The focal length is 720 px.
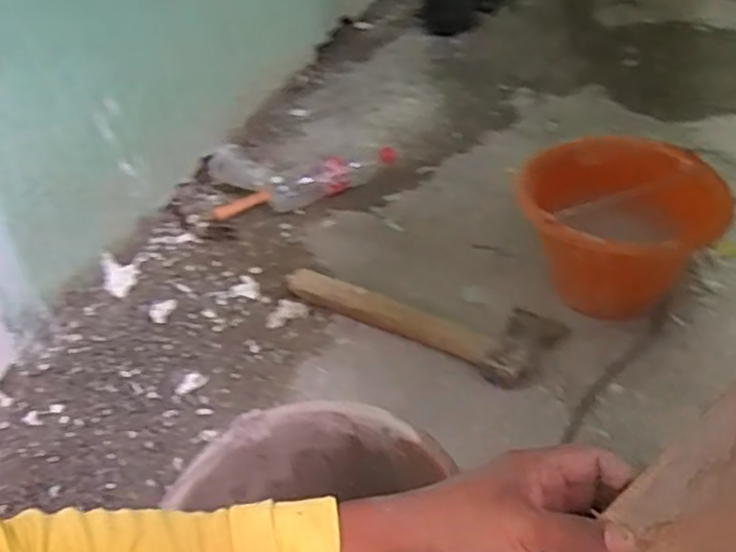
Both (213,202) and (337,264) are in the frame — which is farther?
(213,202)

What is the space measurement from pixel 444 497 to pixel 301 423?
0.870 ft

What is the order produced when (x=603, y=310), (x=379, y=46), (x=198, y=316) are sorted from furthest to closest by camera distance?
1. (x=379, y=46)
2. (x=198, y=316)
3. (x=603, y=310)

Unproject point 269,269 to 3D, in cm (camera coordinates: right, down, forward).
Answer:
(-14.4, -0.9, 106.0)

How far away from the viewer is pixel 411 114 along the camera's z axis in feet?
4.603

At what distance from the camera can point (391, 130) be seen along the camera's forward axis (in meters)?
1.360

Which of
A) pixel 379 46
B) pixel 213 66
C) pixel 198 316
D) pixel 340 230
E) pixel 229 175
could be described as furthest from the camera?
pixel 379 46

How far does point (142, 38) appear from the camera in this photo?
1.219 meters

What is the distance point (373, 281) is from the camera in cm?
101.1

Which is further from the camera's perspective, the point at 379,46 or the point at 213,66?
the point at 379,46

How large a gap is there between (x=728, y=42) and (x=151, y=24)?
122.2cm

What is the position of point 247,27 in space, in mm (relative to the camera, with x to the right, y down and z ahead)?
(-234, -485, 1410)

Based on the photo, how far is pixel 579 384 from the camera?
85.5 centimetres

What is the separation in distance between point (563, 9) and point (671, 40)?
0.327 metres

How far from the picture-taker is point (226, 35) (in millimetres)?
1382

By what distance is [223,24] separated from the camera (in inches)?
53.75

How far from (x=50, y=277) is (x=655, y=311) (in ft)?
2.608

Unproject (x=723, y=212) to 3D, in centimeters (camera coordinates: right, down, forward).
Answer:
(38.6, -6.9, 76.2)

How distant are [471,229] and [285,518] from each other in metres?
0.730

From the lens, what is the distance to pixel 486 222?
108.8cm

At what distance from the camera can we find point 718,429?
0.378 m

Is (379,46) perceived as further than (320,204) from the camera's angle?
Yes

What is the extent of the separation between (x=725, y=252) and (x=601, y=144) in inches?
9.91
